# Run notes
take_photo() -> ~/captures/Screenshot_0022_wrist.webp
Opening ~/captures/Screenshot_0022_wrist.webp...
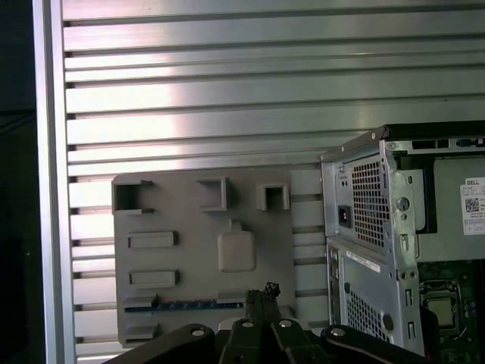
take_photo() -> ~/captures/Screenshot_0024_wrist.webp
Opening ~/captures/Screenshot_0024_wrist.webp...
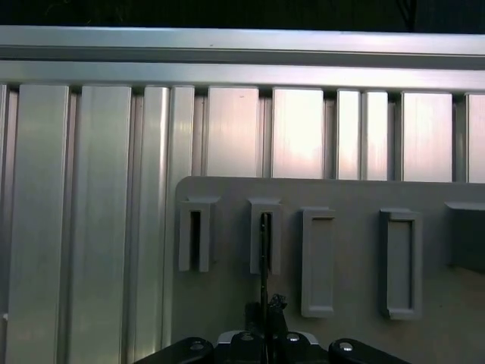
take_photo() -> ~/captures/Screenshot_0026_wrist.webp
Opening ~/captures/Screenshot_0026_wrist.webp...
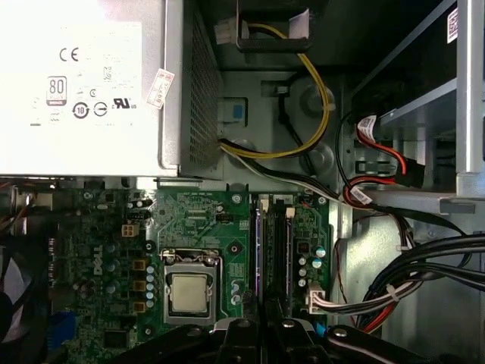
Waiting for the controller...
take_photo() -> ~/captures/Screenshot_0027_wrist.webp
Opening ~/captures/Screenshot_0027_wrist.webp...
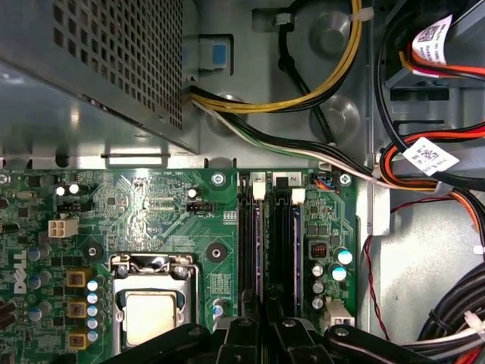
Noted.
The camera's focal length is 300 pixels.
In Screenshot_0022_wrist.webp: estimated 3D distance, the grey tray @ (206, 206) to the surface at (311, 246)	14.2cm
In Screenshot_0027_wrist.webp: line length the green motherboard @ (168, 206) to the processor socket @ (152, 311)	6.1cm
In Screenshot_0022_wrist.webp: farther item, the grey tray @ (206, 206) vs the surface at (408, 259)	the grey tray @ (206, 206)
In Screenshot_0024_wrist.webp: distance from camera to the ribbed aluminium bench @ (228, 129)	18.3cm
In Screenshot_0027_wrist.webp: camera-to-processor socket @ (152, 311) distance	17.2cm
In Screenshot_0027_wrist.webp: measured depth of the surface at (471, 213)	13.9cm
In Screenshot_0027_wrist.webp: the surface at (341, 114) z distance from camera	18.2cm
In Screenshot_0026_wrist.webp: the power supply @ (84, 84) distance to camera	12.0cm
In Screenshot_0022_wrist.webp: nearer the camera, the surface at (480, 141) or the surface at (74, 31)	the surface at (480, 141)
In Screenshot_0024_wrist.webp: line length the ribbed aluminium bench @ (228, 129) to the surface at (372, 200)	9.5cm
